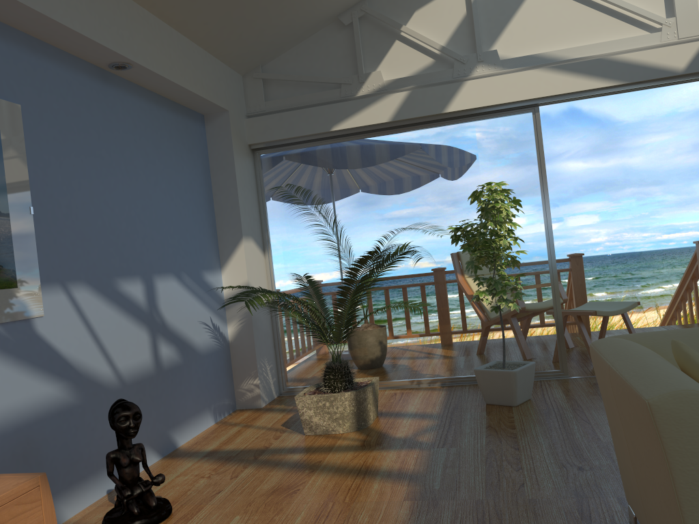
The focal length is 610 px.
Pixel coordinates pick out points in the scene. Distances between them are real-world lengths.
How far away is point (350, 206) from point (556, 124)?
7.14 meters

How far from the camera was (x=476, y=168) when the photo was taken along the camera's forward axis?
4476 mm

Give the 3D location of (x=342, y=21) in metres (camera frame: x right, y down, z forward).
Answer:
(-0.05, -1.82, 4.59)

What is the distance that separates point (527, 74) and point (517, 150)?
0.53 metres

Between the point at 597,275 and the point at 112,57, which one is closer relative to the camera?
the point at 112,57

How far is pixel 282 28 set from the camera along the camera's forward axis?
14.4 ft

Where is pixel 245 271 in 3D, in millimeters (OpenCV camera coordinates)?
(-765, 73, 4450)

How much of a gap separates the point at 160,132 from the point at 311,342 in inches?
77.5

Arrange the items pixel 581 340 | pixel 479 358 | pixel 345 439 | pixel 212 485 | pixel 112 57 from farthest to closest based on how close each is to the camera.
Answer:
1. pixel 581 340
2. pixel 479 358
3. pixel 345 439
4. pixel 112 57
5. pixel 212 485

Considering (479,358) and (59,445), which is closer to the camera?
(59,445)

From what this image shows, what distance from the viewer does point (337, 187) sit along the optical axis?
471cm

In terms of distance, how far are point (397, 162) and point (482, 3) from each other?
50.9 inches

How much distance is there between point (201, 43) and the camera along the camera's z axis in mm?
4046

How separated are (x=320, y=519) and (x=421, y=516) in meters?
0.40

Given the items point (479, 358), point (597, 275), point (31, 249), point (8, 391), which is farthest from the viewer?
point (597, 275)

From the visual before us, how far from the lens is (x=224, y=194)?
14.7ft

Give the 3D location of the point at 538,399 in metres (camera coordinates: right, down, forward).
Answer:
(1.20, 0.87, 3.84)

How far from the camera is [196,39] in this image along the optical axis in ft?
13.1

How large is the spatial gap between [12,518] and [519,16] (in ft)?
13.9

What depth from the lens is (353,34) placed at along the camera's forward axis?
4628 mm

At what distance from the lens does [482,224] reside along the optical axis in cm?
375

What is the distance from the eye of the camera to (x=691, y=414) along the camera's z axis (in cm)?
131

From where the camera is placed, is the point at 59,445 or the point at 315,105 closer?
the point at 59,445
